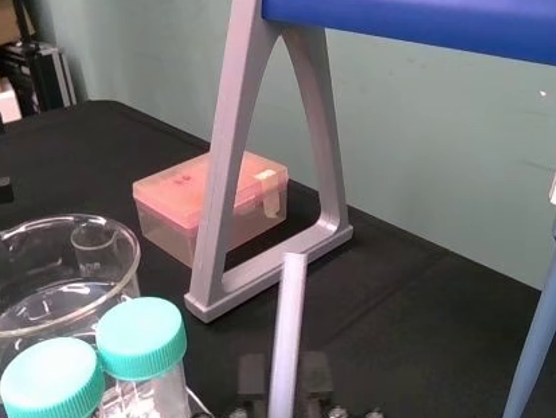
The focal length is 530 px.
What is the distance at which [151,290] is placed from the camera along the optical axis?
420 mm

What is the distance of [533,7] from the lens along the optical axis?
0.697 feet

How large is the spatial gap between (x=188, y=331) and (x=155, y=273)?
0.079 metres

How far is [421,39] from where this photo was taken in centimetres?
25.1

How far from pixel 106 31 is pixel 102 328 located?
1.360 metres

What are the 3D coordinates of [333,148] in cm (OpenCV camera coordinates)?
(4.3, -4.8, 41.6)

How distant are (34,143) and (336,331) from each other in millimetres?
511

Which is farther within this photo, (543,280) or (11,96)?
(11,96)

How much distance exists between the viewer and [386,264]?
442mm

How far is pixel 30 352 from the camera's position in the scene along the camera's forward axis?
7.66 inches

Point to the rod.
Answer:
[286,338]

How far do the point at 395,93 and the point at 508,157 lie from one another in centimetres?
17.8

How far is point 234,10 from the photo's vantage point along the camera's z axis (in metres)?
0.317

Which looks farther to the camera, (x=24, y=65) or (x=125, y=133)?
(x=24, y=65)

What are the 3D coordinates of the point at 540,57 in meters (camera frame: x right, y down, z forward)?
(0.106, -0.061, 0.215)

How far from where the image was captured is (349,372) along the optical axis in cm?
34.5

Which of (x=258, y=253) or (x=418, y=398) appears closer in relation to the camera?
(x=418, y=398)

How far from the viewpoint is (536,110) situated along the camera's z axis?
2.043 feet
